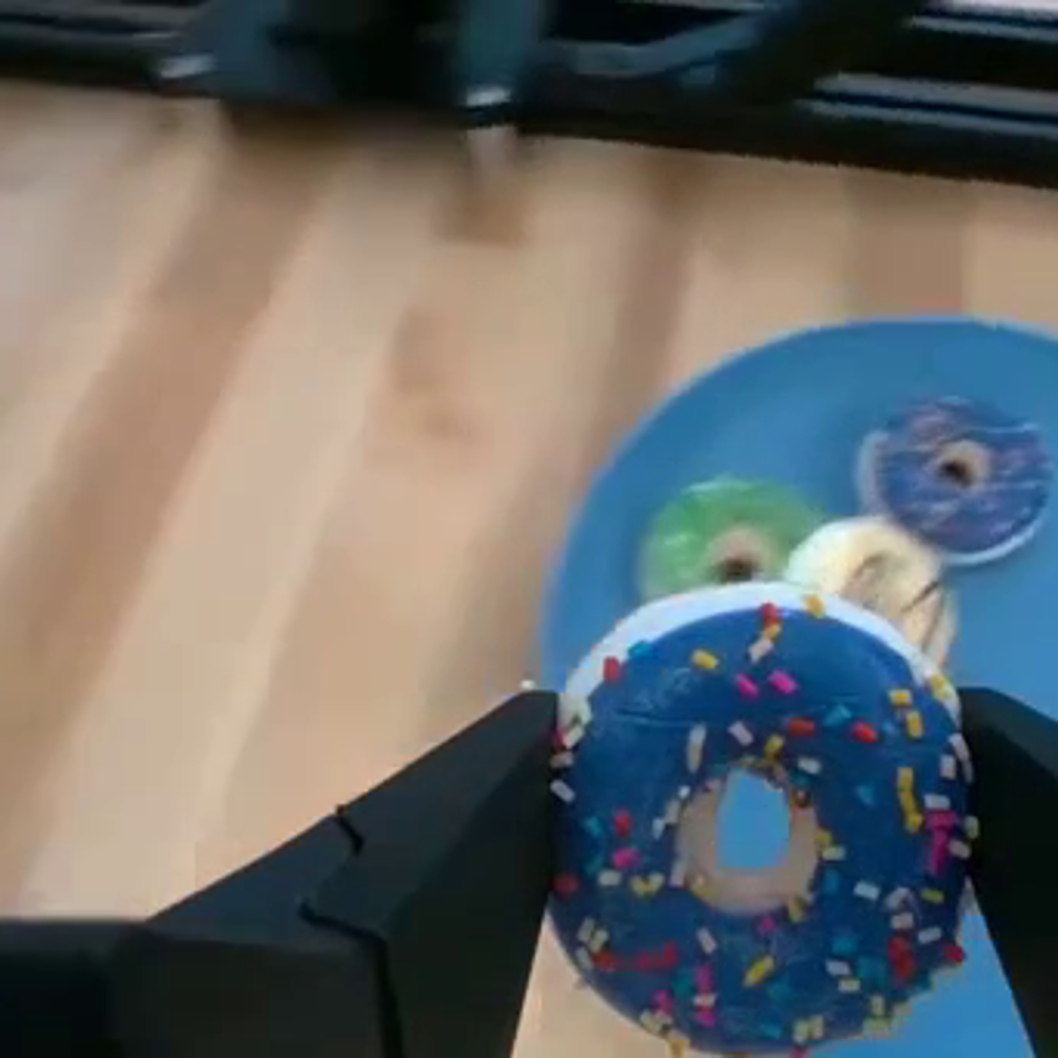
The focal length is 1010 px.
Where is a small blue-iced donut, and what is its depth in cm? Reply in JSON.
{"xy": [750, 679], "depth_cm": 9.9}
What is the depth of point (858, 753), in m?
0.098
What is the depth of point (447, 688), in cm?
25.2
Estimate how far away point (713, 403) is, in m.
0.260
